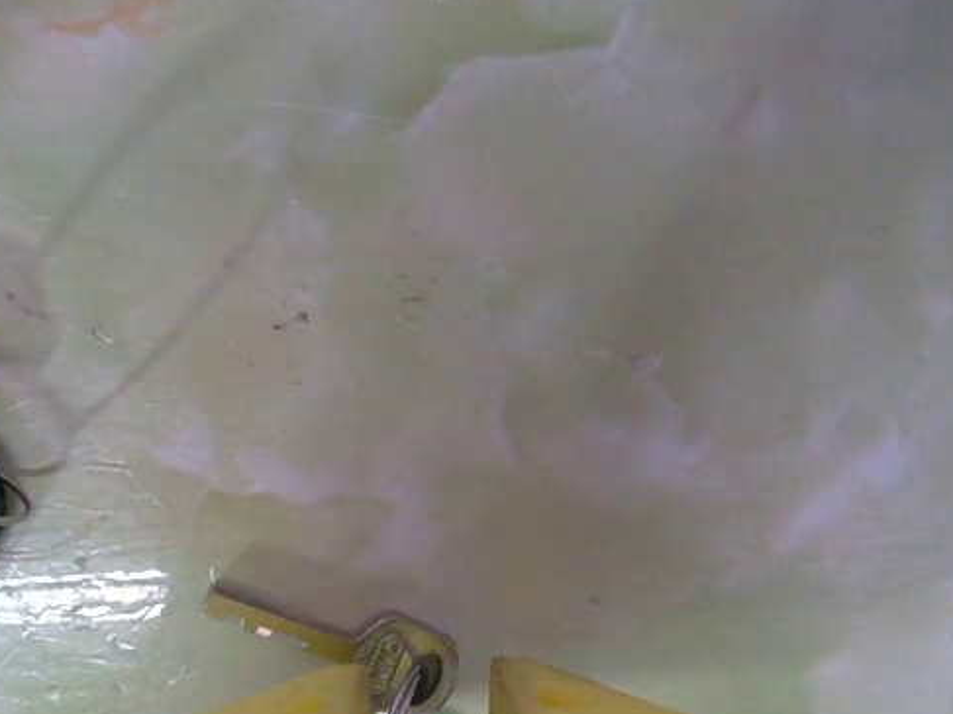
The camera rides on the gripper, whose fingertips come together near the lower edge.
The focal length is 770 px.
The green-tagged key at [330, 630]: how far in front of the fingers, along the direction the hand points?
1.2 centimetres
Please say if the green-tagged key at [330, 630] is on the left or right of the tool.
left
